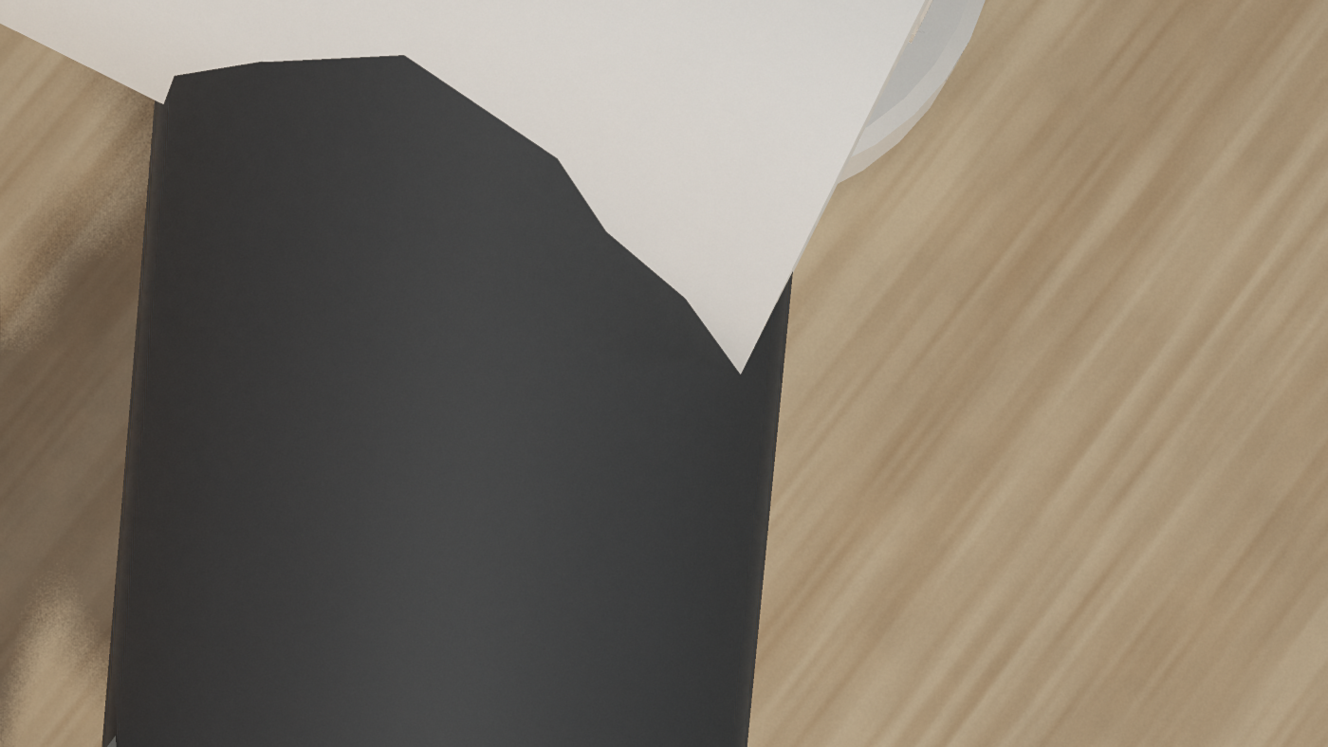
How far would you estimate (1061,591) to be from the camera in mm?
737

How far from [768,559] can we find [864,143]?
0.337 feet

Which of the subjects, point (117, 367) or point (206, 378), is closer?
point (206, 378)

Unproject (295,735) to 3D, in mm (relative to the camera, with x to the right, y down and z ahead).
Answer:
(-41, 40, 336)

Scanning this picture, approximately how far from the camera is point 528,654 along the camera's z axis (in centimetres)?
33.5

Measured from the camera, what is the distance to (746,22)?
31.7 centimetres

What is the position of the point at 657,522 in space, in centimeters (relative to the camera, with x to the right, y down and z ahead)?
(-0.1, 1.7, 34.1)

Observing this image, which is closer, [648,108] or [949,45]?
[648,108]

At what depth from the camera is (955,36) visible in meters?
0.72

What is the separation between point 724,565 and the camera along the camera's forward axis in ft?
1.16

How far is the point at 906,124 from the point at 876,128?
0.01m

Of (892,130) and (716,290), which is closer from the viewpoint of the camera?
(716,290)

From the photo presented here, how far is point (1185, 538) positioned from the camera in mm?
741

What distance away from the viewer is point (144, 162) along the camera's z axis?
29.24 inches

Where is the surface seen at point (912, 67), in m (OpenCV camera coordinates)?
(0.059, -0.072, 0.721)

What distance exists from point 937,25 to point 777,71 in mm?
412

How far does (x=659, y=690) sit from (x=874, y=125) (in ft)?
1.27

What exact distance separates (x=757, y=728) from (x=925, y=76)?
16.0cm

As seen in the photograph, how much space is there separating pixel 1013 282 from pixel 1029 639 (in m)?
0.09

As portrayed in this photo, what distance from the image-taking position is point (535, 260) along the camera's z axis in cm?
33.1

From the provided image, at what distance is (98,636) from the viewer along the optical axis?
0.72m
